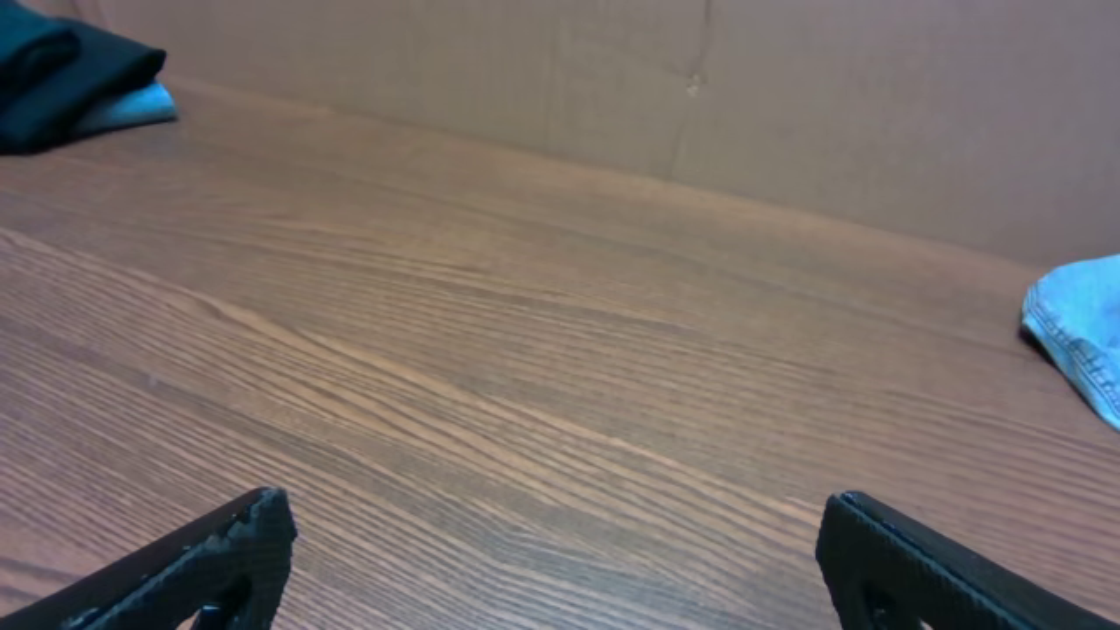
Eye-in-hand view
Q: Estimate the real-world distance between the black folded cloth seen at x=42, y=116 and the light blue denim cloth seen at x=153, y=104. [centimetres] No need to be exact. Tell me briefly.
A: Around 10 centimeters, point to point.
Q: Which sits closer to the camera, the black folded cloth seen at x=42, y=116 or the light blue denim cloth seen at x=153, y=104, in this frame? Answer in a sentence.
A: The black folded cloth sits closer.
